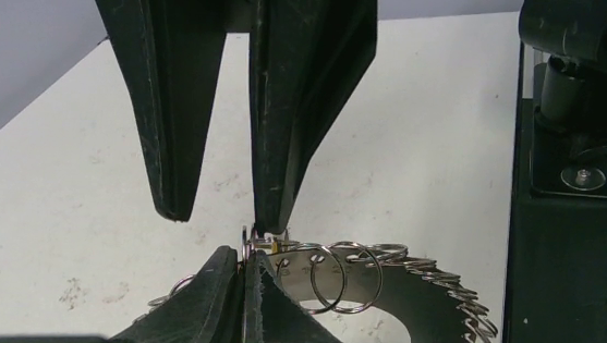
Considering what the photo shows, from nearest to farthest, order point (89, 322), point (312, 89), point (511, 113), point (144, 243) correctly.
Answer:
point (312, 89), point (89, 322), point (144, 243), point (511, 113)

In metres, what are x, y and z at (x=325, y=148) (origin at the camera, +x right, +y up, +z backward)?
(0.021, 0.023, -0.498)

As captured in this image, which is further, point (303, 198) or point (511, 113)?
point (511, 113)

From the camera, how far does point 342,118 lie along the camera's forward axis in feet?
1.75

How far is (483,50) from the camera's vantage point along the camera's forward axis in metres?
0.59

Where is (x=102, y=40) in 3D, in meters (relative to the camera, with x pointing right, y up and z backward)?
(-0.403, 0.262, -0.929)

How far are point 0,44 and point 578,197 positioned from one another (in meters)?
0.81

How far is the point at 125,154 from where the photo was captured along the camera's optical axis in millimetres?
568

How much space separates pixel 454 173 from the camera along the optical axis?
43.6 centimetres

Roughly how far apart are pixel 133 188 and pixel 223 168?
106 mm

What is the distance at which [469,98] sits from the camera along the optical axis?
0.52 m

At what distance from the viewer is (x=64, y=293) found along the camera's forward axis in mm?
407

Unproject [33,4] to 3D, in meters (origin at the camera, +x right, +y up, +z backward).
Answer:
(-0.457, 0.282, -0.774)

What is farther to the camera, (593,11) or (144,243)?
(144,243)

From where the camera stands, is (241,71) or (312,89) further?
(241,71)

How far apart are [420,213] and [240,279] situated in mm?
299

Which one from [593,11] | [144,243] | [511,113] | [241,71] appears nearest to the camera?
[593,11]

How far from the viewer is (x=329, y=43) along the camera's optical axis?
0.15 metres

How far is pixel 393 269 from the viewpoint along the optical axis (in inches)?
6.63

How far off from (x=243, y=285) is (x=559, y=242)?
0.31 m

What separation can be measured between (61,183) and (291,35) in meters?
0.52

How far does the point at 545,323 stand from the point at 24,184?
0.57 meters

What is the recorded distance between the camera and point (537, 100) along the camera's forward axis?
18.98 inches
